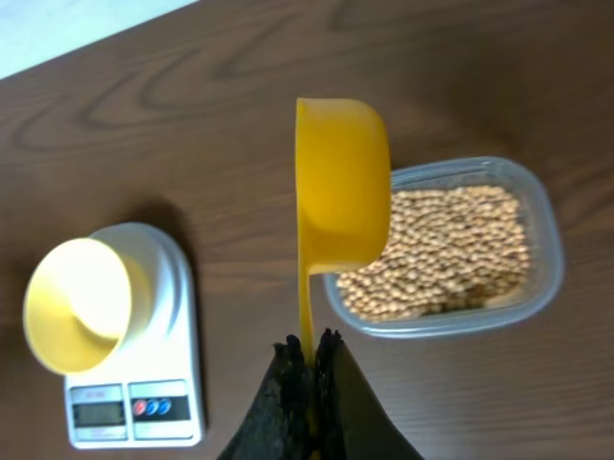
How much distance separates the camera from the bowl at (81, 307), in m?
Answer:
About 0.404 m.
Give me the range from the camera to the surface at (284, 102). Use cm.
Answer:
About 43.2 cm.
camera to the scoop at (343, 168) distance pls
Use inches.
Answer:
About 4.2 in.
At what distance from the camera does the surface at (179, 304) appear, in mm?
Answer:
About 399 mm.
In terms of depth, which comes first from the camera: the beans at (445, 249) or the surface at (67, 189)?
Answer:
The beans at (445, 249).
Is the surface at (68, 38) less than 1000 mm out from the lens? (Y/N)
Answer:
Y.
